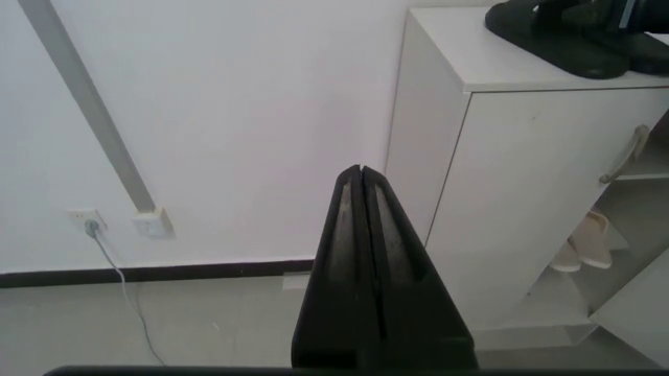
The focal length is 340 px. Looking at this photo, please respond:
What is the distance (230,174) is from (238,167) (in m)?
0.032

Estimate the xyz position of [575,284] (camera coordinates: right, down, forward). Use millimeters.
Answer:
(689, 259, 936)

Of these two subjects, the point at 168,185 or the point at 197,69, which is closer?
the point at 197,69

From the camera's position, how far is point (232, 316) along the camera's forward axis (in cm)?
102.2

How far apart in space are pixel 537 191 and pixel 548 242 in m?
0.163

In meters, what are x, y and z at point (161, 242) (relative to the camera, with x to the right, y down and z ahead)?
(-0.486, 0.146, 0.977)

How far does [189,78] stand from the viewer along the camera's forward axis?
0.662 m

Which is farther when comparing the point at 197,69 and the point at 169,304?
the point at 169,304

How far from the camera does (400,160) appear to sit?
0.696 metres

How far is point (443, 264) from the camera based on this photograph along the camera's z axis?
0.635 m

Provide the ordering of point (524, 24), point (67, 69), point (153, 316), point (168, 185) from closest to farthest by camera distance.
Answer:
point (524, 24) < point (67, 69) < point (168, 185) < point (153, 316)

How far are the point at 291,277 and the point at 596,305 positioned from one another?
86.0 centimetres

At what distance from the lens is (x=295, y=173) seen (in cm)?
84.1

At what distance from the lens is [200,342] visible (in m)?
0.975

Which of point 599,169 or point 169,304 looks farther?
point 169,304

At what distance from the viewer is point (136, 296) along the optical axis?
1051mm

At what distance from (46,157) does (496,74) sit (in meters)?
0.904

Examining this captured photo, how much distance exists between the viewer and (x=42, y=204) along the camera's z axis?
0.841 metres

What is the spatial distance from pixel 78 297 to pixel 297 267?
2.216 ft

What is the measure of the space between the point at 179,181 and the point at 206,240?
0.230 meters

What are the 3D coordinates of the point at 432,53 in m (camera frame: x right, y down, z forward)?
(0.146, -0.199, 0.483)

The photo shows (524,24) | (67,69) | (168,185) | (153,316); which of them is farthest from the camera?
(153,316)

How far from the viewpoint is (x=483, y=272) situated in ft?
2.200
